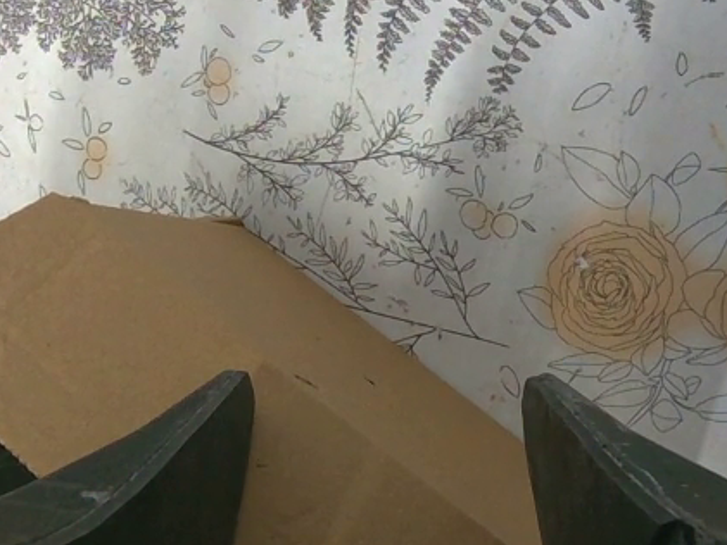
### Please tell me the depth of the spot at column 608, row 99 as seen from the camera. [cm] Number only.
21.9

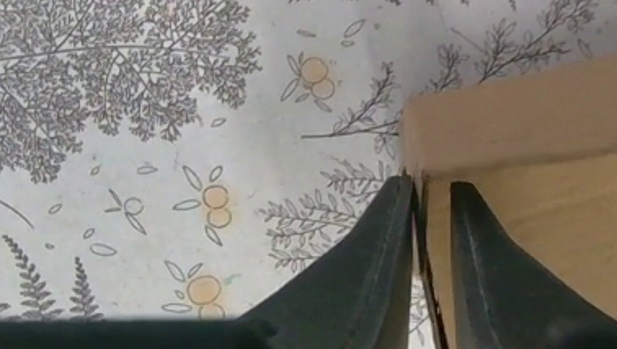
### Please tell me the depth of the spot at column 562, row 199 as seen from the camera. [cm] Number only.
17.0

